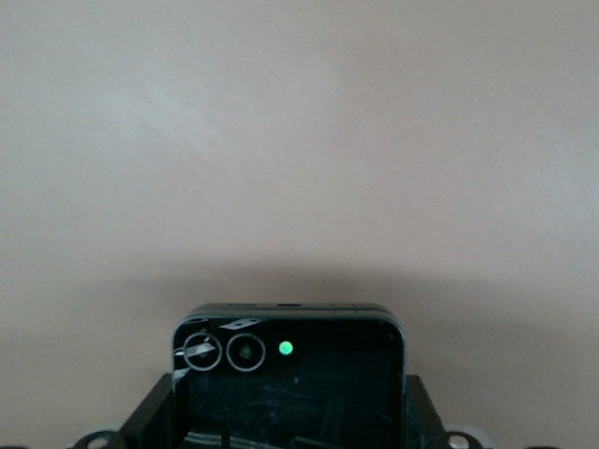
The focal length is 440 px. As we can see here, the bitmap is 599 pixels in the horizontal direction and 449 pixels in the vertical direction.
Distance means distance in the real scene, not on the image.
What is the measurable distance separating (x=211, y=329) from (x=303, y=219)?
0.313 ft

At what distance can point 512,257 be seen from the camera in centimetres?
22.9

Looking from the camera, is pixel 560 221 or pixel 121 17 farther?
pixel 560 221

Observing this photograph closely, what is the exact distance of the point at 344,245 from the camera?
223mm

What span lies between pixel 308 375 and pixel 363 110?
0.447 feet

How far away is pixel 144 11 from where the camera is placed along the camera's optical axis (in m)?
0.209

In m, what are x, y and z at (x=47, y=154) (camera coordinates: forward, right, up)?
(0.211, -0.119, 0.033)

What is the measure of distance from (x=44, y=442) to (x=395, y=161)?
223 mm

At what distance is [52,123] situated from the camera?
0.210m

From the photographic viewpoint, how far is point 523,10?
0.220m

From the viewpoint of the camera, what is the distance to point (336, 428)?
135 millimetres

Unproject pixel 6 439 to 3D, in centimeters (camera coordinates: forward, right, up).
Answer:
(21.9, -14.3, -10.5)

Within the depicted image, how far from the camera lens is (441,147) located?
222 mm

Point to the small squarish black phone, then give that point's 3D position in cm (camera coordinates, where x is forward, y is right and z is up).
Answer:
(287, 395), at (13.5, -0.4, -5.3)

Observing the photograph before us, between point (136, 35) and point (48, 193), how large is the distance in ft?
0.281

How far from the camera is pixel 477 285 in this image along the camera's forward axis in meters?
0.229
